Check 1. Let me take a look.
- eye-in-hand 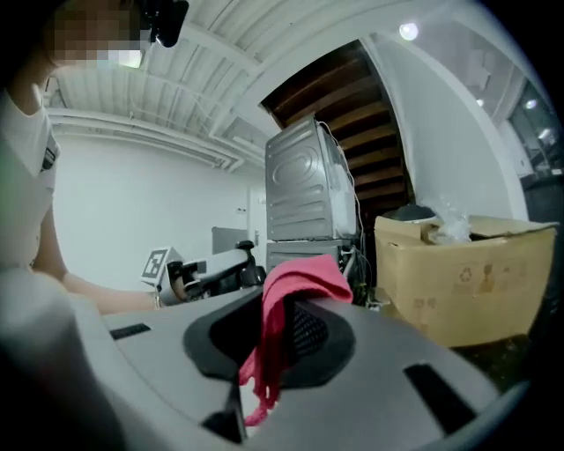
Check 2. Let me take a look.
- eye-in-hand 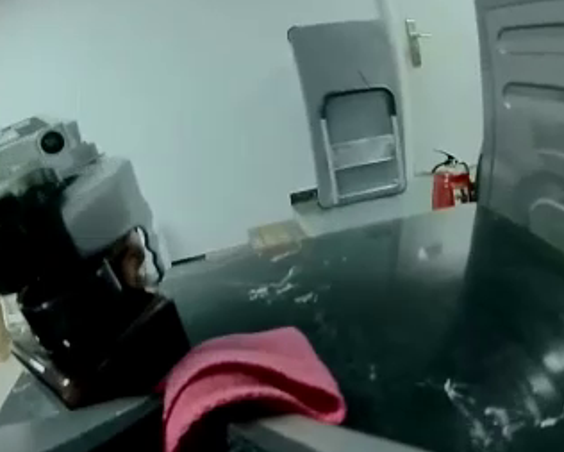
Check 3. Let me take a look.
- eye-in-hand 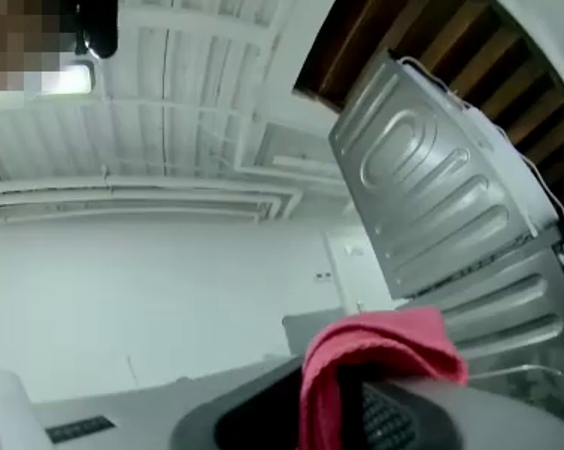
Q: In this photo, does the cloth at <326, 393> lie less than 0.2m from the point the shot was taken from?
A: yes
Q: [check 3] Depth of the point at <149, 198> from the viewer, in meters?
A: 2.02m
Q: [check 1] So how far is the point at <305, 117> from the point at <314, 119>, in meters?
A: 0.07m
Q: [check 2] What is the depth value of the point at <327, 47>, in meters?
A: 1.56m
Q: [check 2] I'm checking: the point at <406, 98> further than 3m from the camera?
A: no
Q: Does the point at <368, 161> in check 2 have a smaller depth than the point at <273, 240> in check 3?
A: yes
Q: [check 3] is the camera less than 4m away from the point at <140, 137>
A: yes
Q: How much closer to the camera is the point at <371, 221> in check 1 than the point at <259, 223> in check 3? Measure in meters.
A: 0.64m
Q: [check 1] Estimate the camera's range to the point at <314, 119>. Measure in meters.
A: 0.72m
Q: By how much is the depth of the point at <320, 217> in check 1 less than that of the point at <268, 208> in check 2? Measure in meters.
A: 1.31m
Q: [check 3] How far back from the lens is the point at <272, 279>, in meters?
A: 2.17m
